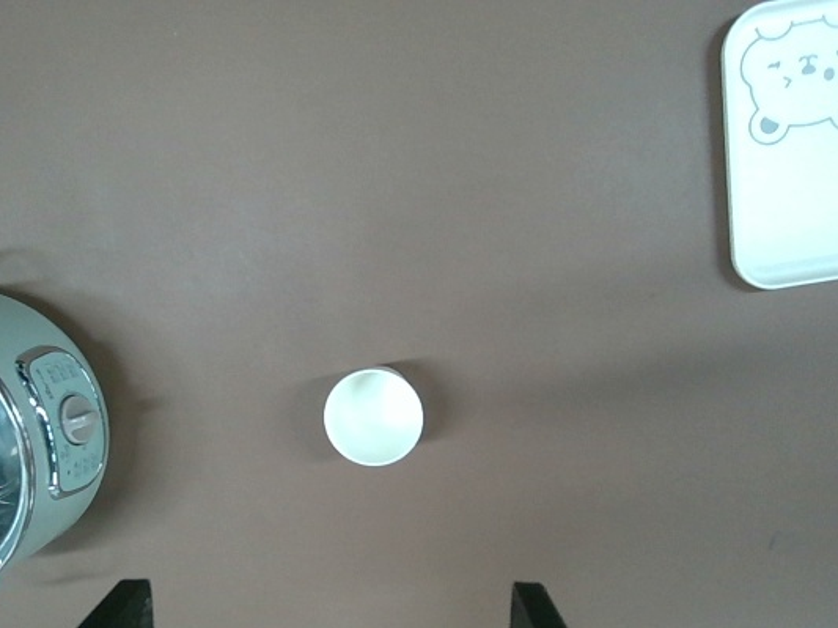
Operator: How far to the left or right of where the gripper is pointing is the cup?
Robot: right 13 mm
Operator: how far till the fingertips are even with the cup
Robot: about 380 mm
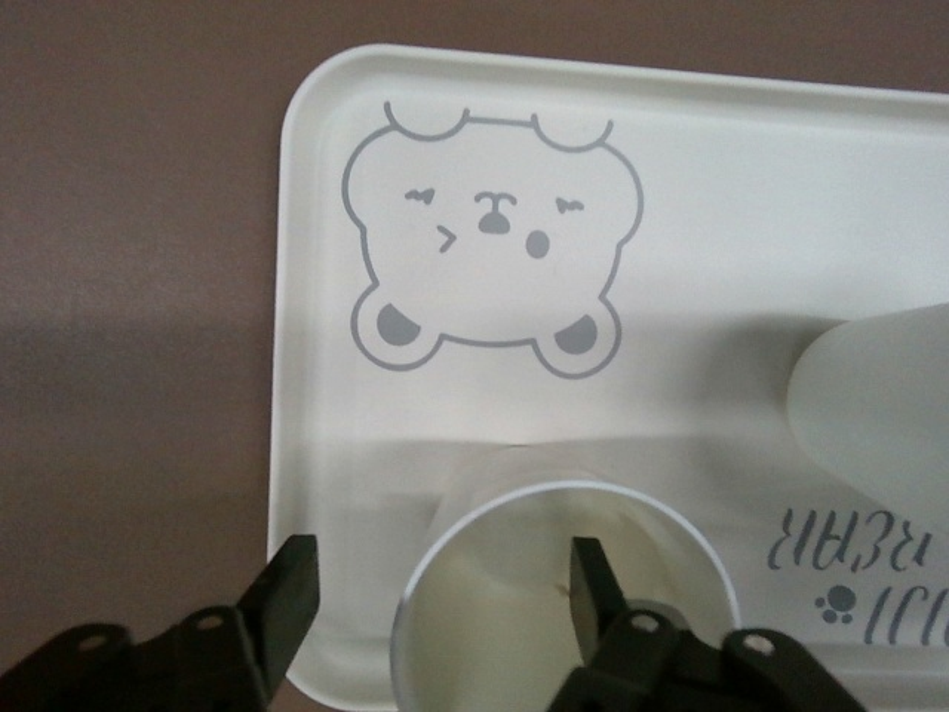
Operator: How far to the left or right of where the gripper is pointing is the tray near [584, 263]?
Robot: right 47 mm
Operator: how far till the fingertips are even with the tray
Robot: about 44 mm
